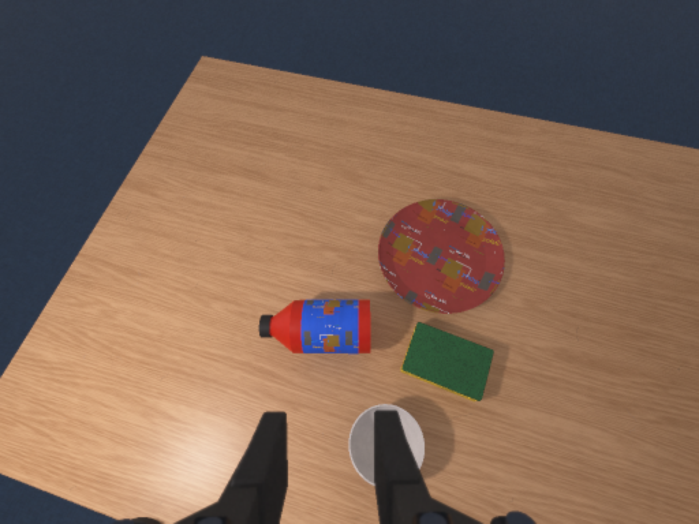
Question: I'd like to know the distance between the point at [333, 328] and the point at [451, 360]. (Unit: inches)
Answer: 6

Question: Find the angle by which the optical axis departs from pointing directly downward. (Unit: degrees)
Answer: 23

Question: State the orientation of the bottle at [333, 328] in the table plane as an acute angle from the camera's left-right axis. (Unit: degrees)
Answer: 0

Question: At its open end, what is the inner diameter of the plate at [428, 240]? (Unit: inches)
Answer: 7

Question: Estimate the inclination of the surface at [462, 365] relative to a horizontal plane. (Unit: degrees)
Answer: 0

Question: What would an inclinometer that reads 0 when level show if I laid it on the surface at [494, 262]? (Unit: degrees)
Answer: 28

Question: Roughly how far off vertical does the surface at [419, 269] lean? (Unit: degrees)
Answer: 90

